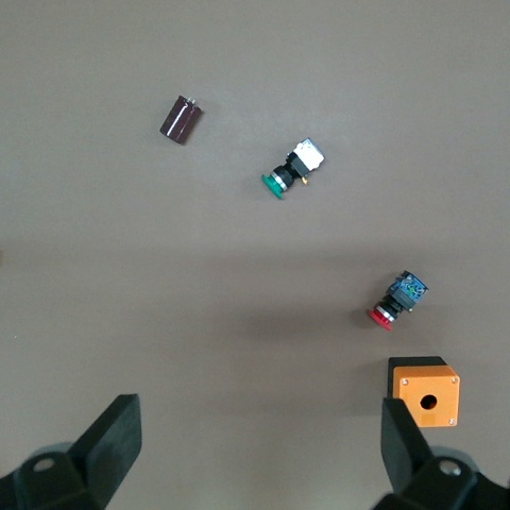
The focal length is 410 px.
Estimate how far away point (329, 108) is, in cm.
52.0
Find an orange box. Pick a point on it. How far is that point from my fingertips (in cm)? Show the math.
Where the fingertips would meet: pixel (264, 406), depth ≈ 16.4 cm
Orange box: pixel (424, 381), depth ≈ 52.1 cm
Ahead = object depth - fingertip depth = 52.1 - 16.4 = 35.7 cm
Right of the fingertips ≈ 18.0 cm
Down from the fingertips ≈ 10.0 cm
Distance = √(ahead² + right² + down²) = √(35.7² + 18.0² + 10.0²) = 41.2 cm
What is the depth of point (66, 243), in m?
0.550
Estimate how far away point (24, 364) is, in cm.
58.0
